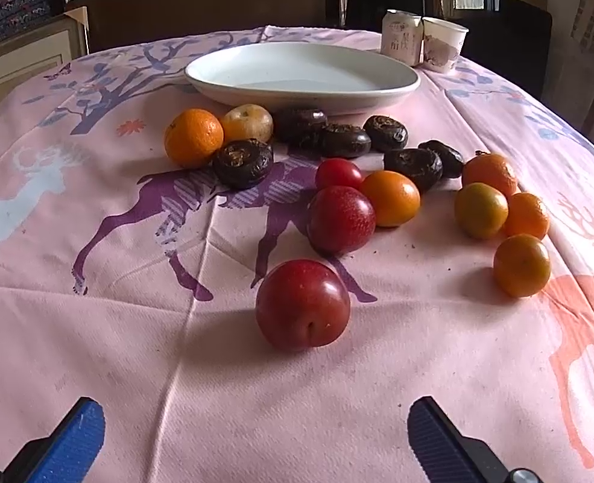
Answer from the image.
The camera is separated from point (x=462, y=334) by 7 inches.
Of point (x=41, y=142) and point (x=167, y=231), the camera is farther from point (x=41, y=142).
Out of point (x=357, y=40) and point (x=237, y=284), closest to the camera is point (x=237, y=284).
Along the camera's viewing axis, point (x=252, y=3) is 43 inches out.
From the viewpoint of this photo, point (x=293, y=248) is 9 inches away.
